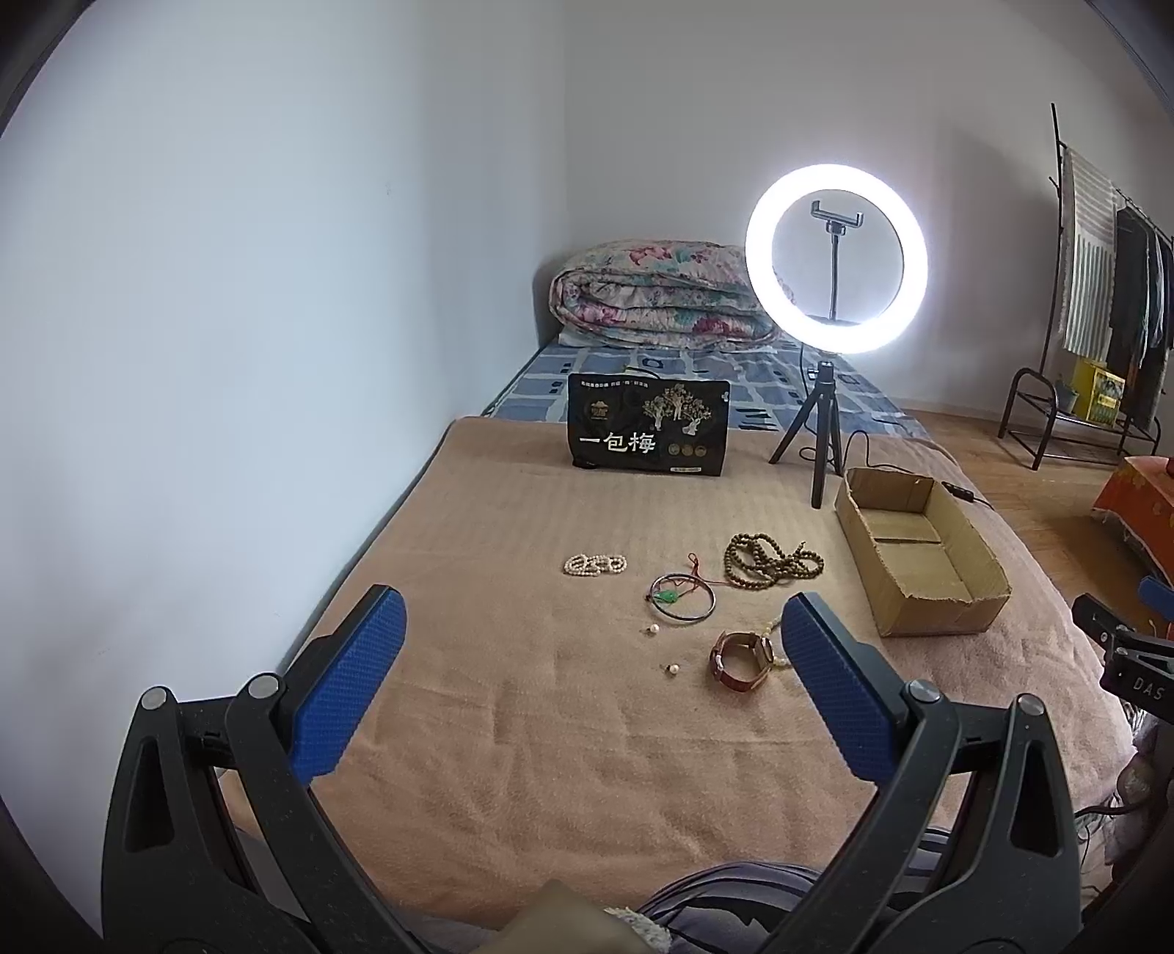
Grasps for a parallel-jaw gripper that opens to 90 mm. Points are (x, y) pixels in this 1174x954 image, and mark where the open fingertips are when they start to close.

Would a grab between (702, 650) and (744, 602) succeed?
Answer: No

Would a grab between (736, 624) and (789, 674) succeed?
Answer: No

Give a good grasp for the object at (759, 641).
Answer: [[701, 650], [780, 675]]

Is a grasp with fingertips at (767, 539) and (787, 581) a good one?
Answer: No

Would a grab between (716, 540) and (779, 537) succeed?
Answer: No

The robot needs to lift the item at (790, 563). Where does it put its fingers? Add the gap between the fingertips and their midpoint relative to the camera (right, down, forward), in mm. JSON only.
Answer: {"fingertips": [[740, 561], [805, 557]], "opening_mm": 84, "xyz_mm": [217, 113, 493]}

